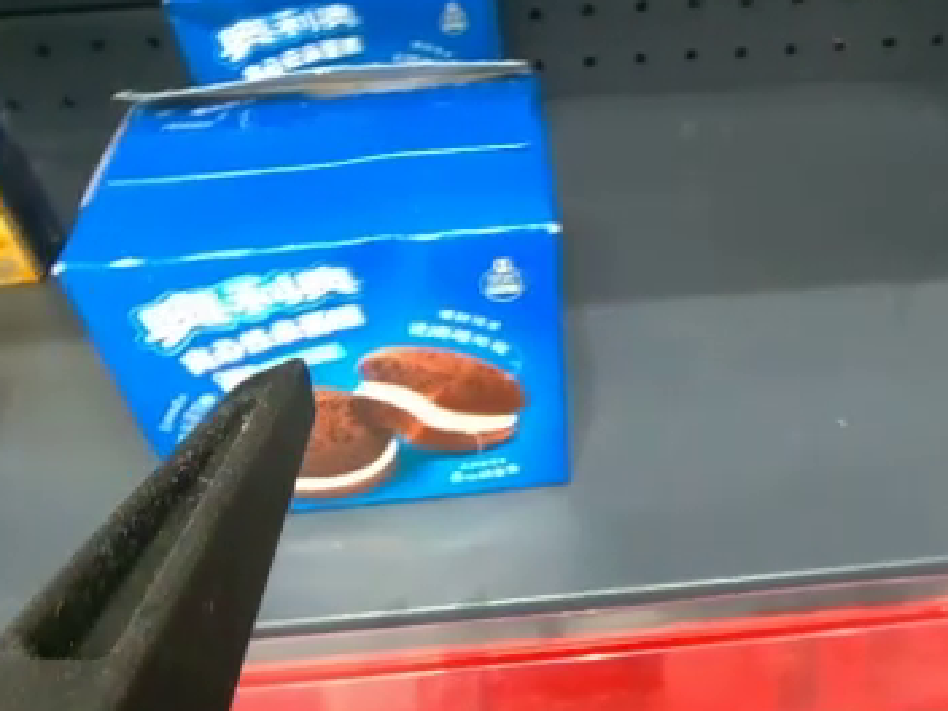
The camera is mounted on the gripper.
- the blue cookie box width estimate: 10.4 centimeters
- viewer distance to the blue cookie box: 19.0 centimeters
